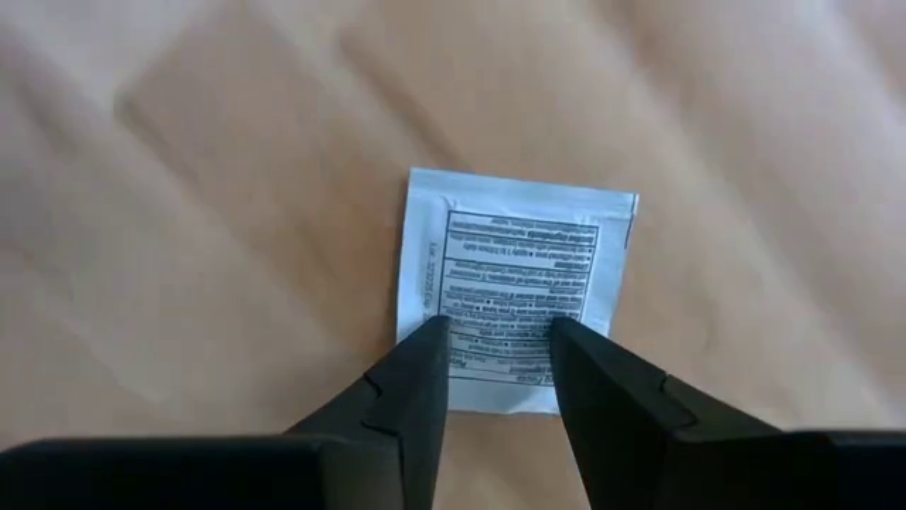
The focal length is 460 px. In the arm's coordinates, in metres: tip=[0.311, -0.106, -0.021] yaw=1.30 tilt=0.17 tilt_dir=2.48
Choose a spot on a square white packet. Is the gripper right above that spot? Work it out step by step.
Square white packet: at (513, 284)
Spot straight below the gripper: (506, 333)
Error right in the picture ≈ 0.001 m
Error up in the picture ≈ 0.013 m
Picture right, in the arm's axes = (cos(yaw), sin(yaw)) = (cos(1.30), sin(1.30)) = (0.267, 0.964)
Picture up, in the arm's axes = (-sin(yaw), cos(yaw)) = (-0.964, 0.267)
Move = error right × picture right + error up × picture up = 0.001 × (0.267, 0.964) + 0.013 × (-0.964, 0.267) = (-0.012, 0.004) m
Target = tip + move = (0.311, -0.106) + (-0.012, 0.004) = (0.299, -0.102) m
Length of the move = √((-0.012)² + 0.004²) = 0.013 m
Lined up (within 0.02 m)? 0.013 < 0.02, so yes
